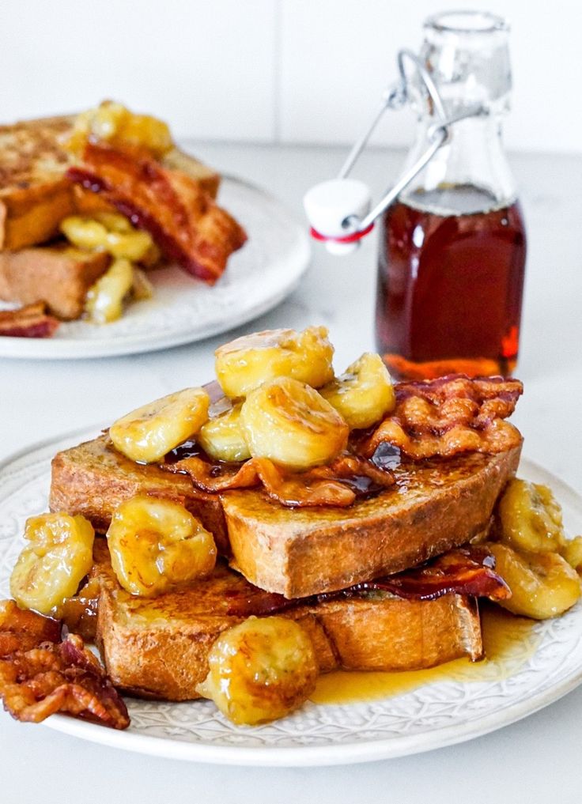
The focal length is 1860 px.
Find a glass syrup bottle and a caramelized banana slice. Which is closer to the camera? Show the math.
Glass syrup bottle: pixel (456, 220), depth ≈ 67.5 cm
Caramelized banana slice: pixel (259, 670), depth ≈ 50.4 cm
Depths: 50.4 < 67.5
Answer: caramelized banana slice
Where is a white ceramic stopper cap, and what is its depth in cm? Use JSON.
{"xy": [337, 209], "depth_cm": 64.6}
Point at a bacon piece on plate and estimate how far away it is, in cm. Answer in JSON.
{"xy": [163, 206], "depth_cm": 80.2}
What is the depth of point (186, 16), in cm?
105.3
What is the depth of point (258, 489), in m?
0.54
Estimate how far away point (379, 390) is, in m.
0.56
